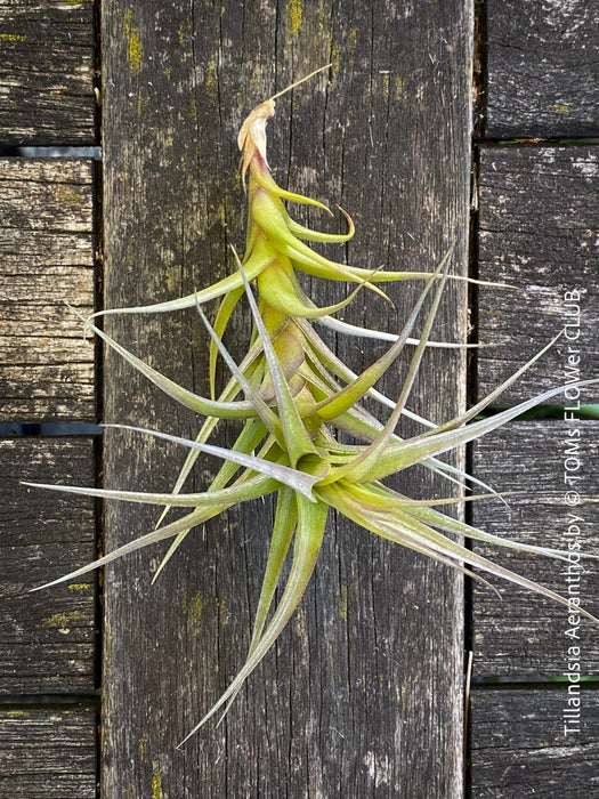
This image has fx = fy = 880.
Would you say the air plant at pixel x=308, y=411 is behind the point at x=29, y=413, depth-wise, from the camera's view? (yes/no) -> No
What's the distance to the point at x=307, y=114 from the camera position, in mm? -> 280 millimetres
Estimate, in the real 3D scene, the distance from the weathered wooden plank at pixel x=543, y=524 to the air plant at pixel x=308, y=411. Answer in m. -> 0.117 metres
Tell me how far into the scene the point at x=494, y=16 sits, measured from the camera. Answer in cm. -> 28.6 centimetres
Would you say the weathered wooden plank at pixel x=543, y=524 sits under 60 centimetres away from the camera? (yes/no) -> Yes
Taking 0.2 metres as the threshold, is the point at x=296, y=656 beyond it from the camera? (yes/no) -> Yes
